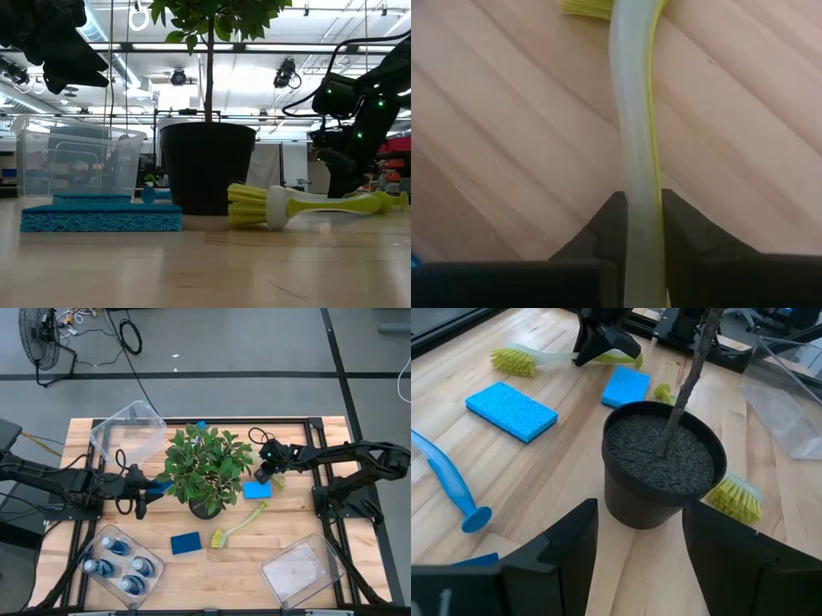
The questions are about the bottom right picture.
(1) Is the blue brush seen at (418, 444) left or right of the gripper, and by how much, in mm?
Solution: left by 223
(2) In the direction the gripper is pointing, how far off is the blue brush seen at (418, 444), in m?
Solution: 0.185
